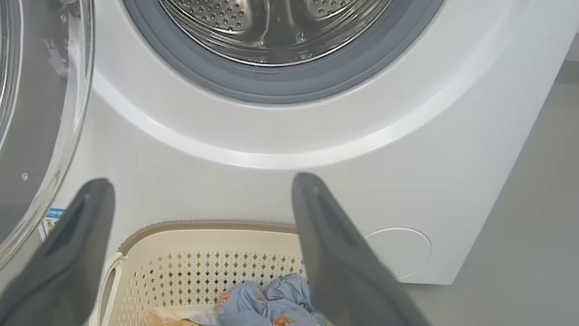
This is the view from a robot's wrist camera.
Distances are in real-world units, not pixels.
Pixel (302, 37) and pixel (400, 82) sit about 11 cm from each other.
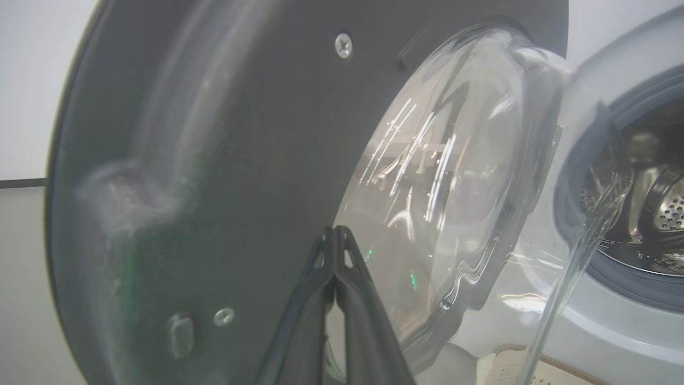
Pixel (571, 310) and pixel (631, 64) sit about 36 cm from each other.
